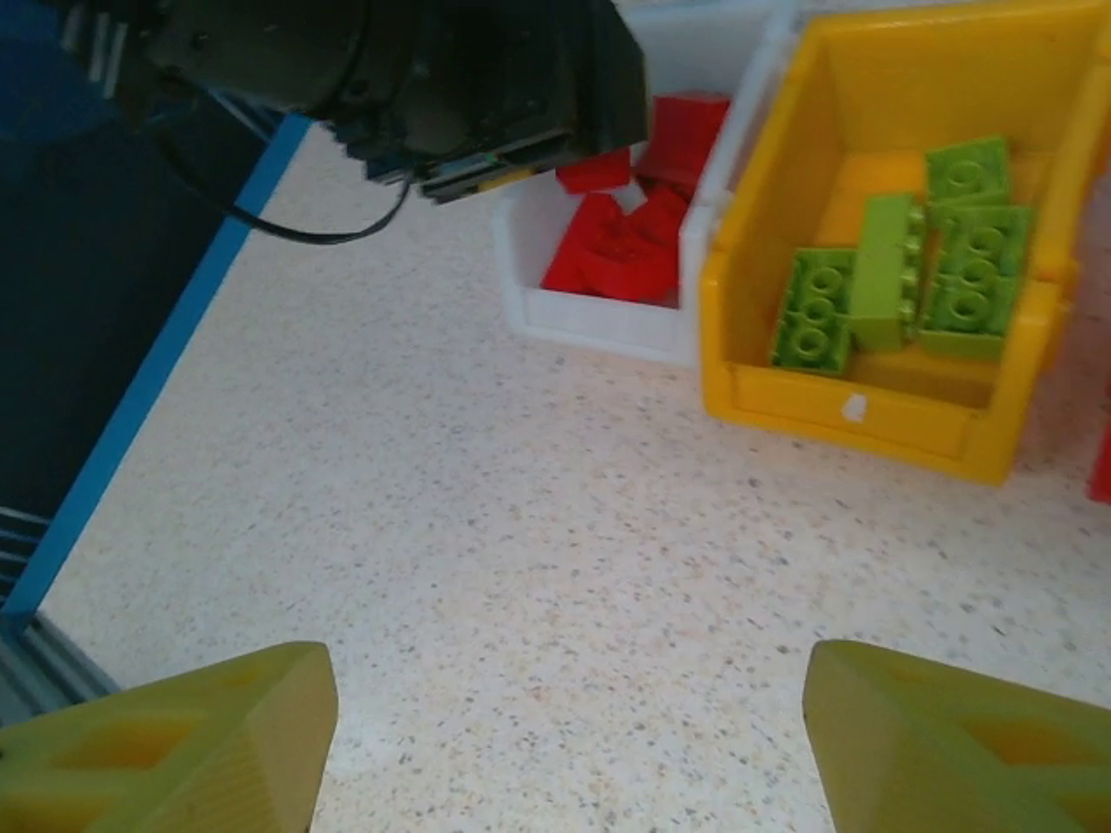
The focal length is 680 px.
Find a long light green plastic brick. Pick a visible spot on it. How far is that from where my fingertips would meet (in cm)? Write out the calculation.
Where the fingertips would meet: at (568, 675), depth ≈ 9.3 cm
Long light green plastic brick: at (893, 238), depth ≈ 29.1 cm
Forward = object depth − fingertip depth = 29.1 − 9.3 = 19.8 cm
Right of the fingertips ≈ 14.3 cm
Down from the fingertips ≈ -11.4 cm
Total distance = √(forward² + right² + down²) = √(19.8² + 14.3² + (-11.4)²) = 27.0 cm
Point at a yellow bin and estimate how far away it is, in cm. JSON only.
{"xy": [886, 87], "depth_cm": 30.7}
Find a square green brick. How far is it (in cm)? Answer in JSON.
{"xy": [966, 174], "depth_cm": 29.9}
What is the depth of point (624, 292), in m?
0.355
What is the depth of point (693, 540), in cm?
31.6
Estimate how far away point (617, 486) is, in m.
0.346
